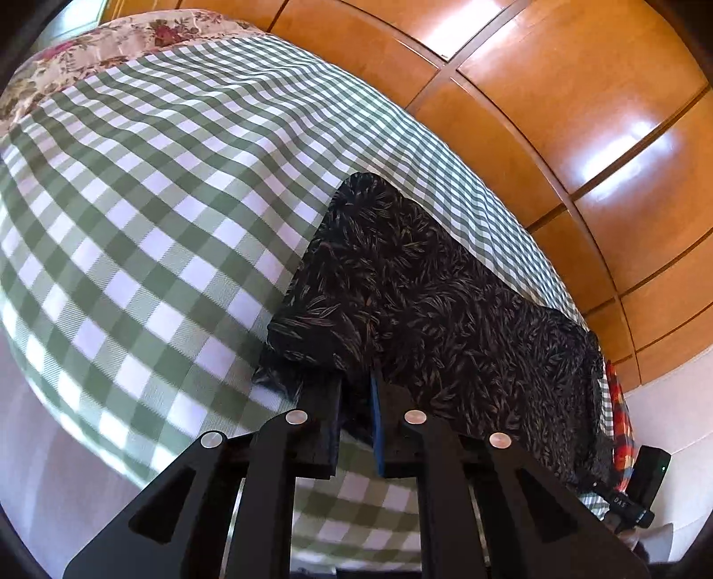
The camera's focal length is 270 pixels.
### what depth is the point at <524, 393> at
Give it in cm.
22.7

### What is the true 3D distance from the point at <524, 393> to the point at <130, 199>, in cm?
35.4

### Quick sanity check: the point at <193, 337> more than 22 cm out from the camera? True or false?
false

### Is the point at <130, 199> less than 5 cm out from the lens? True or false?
false

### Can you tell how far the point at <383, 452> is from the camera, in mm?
68

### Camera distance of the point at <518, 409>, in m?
0.211

